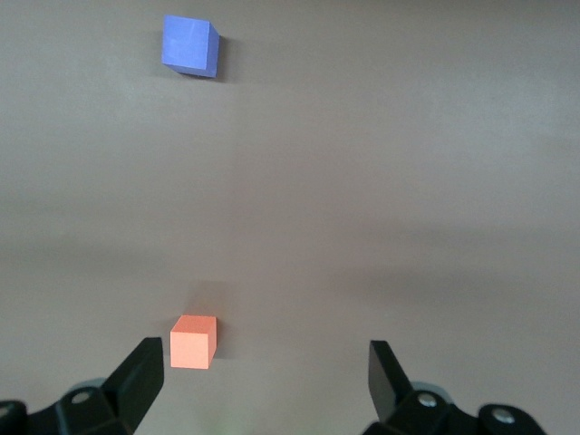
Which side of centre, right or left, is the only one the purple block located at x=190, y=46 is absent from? right
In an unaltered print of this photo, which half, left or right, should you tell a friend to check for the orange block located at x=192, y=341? left
